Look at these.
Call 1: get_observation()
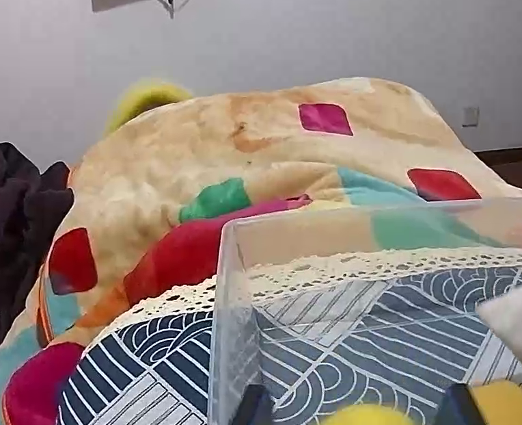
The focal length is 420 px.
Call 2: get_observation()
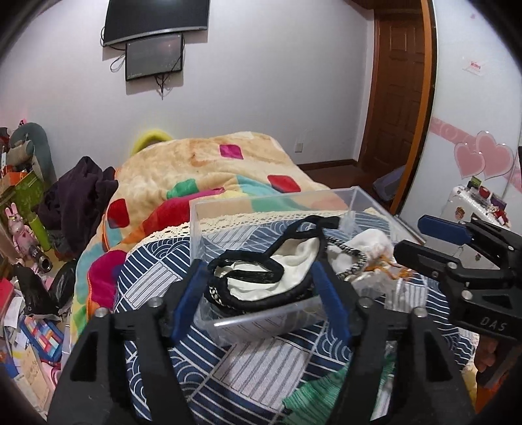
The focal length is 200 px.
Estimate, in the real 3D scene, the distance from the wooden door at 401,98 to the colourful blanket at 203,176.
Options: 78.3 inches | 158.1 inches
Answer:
78.3 inches
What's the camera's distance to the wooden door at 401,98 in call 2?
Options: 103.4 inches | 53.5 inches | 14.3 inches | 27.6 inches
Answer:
53.5 inches
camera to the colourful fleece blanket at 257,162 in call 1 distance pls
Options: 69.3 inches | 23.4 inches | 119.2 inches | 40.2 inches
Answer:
23.4 inches
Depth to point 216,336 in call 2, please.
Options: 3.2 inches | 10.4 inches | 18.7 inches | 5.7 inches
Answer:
5.7 inches
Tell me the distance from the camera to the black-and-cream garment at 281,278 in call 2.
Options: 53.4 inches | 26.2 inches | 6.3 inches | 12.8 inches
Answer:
6.3 inches
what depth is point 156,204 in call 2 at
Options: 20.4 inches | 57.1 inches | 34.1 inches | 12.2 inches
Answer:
20.4 inches
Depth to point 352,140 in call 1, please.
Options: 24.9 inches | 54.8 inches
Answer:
24.9 inches
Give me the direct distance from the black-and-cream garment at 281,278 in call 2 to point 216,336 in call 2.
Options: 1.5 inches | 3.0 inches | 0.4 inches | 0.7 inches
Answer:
3.0 inches
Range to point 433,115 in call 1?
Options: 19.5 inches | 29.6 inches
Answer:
29.6 inches
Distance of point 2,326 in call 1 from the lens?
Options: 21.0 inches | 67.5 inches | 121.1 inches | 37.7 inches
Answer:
21.0 inches
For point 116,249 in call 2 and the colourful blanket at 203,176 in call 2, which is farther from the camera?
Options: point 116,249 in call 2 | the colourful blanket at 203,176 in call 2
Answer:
the colourful blanket at 203,176 in call 2
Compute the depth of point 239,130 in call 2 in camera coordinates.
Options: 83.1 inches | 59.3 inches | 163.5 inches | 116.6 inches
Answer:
59.3 inches
